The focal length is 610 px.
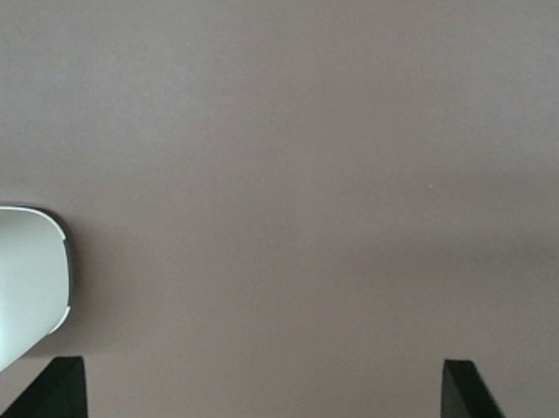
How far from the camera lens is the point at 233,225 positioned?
63.3 centimetres

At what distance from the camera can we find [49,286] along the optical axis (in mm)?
589

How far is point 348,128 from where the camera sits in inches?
24.26

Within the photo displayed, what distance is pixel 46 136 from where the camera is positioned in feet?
2.048

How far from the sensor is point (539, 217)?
625mm

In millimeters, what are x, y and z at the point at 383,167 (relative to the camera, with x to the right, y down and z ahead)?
(108, -43, 621)

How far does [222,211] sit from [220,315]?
111mm

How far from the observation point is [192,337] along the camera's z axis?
2.138 feet

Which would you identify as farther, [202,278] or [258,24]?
[202,278]

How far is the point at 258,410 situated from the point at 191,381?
78mm

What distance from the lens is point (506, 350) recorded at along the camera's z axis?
64.6 cm

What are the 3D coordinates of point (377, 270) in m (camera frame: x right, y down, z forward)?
(0.103, 0.064, 0.637)

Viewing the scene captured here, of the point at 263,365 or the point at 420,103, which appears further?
the point at 263,365

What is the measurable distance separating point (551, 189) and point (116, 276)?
46.4cm

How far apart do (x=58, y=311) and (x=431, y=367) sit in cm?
38.9

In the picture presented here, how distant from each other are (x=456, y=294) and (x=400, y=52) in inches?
10.23

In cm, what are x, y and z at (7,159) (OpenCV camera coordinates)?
(-28.0, -5.1, 62.9)

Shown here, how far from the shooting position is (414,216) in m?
0.628

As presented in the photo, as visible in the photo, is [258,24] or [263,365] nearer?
[258,24]

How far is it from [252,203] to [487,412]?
1.677 feet

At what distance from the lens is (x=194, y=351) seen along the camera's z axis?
0.654m
